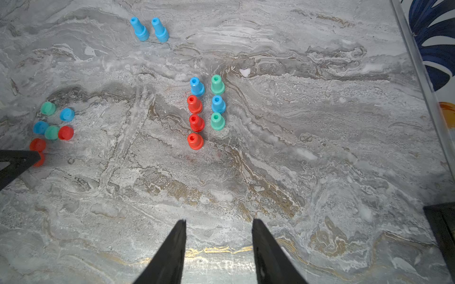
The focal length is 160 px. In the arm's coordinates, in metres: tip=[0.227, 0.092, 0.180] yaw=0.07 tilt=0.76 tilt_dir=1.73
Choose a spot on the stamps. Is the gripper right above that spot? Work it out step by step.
Stamps: at (197, 123)
Going straight down, the gripper lands at: (230, 204)
Gap right in the picture ≈ -0.053 m
Gap up in the picture ≈ 0.119 m
Picture right, in the arm's axes = (cos(yaw), sin(yaw)) = (cos(0.07), sin(0.07)) = (0.998, 0.070)
Picture up, in the arm's axes = (-sin(yaw), cos(yaw)) = (-0.070, 0.998)
Move = gap right × picture right + gap up × picture up = -0.053 × (0.998, 0.070) + 0.119 × (-0.070, 0.998) = (-0.061, 0.115) m
New position = tip + move = (0.227, 0.092) + (-0.061, 0.115) = (0.166, 0.207) m
Distance to move = √((-0.061)² + 0.115²) = 0.130 m
Lined up (within 0.02 m)? 0.130 ≥ 0.02, so no
